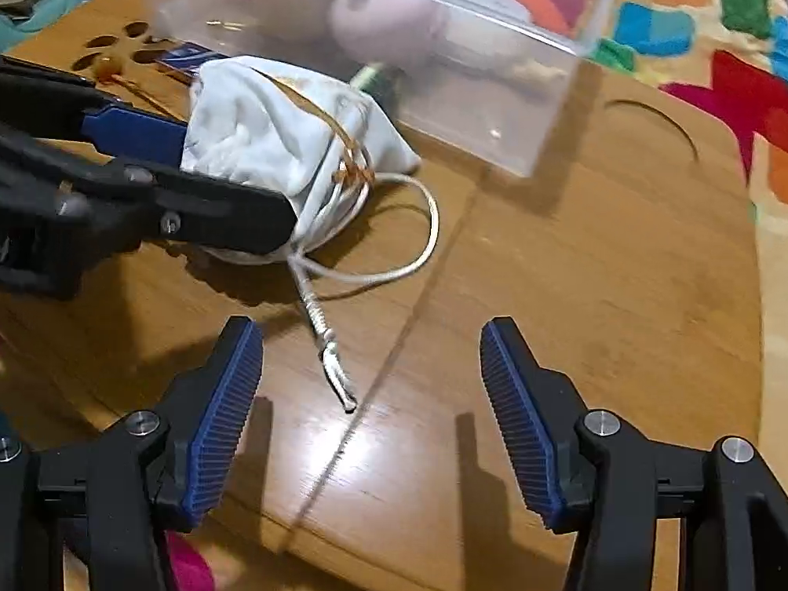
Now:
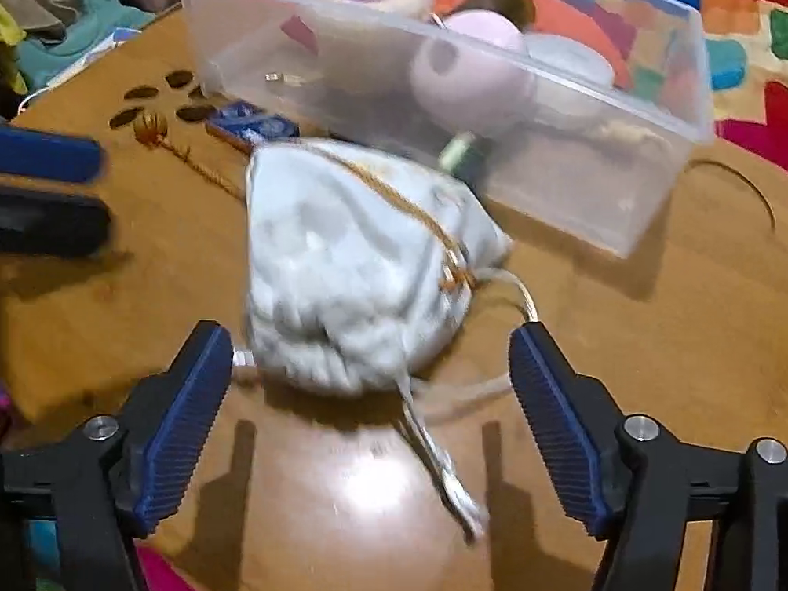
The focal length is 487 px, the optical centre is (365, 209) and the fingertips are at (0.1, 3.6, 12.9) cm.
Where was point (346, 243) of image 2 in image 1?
[267, 139]
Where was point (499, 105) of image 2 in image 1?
[410, 37]
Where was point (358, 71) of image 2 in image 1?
[286, 15]
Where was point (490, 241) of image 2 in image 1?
[394, 150]
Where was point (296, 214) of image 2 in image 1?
[231, 110]
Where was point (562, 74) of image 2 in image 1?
[467, 5]
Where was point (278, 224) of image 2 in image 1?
[214, 115]
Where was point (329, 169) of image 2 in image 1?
[252, 76]
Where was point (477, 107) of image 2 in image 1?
[389, 39]
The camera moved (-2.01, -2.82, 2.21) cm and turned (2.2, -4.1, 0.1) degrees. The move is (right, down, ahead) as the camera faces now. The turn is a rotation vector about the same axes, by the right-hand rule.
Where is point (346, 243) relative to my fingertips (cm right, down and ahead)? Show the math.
Same point in image 1: (267, 139)
Lens distortion: small
Corrected for the turn = (267, 139) rotated by (-2.2, 4.1, -0.1) degrees = (303, 159)
Disparity in y = 159 − 243 = -84 px
Pixels from centre = 159 − 209 = -50 px
Depth = (focal length × move down − pixels from centre × move ahead) ÷ disparity = (487 × (-2.82) − (-50) × 2.21) ÷ (-84) = (-1373.34 − (-110.5)) ÷ (-84) = -1262.84 ÷ (-84) = 15.0 cm
Right of the camera = (x − centre x) × depth ÷ focal length = (346 − 365) × 15.0 ÷ 487 = -0.6 cm
Down from the camera = (y − centre y) × depth ÷ focal length = (243 − 209) × 15.0 ÷ 487 = 1.0 cm
Offset = (right, down, depth) − fingertips = (-0.6, 1.0, 15.0) − (0.1, 3.6, 12.9) = (-0.7, -2.6, 2.1) cm
Between the fingers? no
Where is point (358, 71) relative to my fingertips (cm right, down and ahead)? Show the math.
Same point in image 1: (286, 15)
Lens distortion: too large to triangulate
Depth ≈ 20.1 cm
Right of the camera ≈ -0.3 cm
Down from the camera ≈ -5.9 cm
Offset = (right, down, depth) − fingertips = (-0.3, -5.9, 20.1) − (0.1, 3.6, 12.9) = (-0.4, -9.5, 7.2) cm
Between the fingers? no
